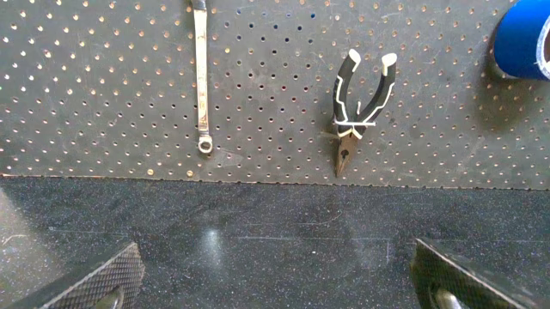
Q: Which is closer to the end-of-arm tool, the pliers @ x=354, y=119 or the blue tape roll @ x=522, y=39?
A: the pliers
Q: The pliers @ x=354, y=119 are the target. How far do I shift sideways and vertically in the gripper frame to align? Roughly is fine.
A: right by 9 cm; down by 4 cm
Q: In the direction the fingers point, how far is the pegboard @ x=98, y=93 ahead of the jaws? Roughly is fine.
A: 24 cm
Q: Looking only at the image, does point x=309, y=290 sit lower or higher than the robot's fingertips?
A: lower
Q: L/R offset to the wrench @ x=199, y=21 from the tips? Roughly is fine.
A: left by 9 cm
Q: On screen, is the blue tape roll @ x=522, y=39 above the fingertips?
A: yes
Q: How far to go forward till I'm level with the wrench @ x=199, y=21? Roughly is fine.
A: 25 cm
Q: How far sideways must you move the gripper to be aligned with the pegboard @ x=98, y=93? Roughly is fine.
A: left by 22 cm
